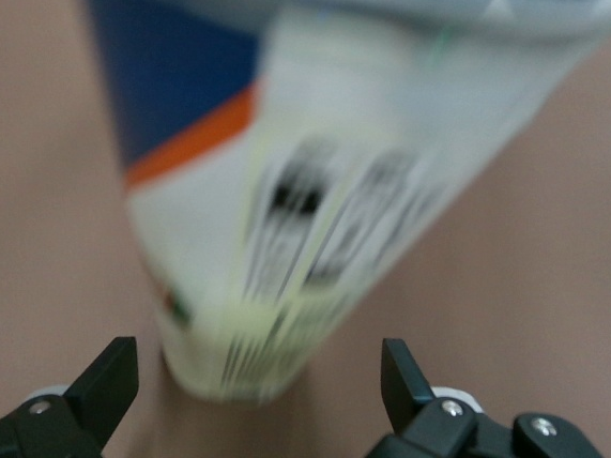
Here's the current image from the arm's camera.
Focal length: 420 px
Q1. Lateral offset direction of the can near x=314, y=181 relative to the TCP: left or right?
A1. Right.

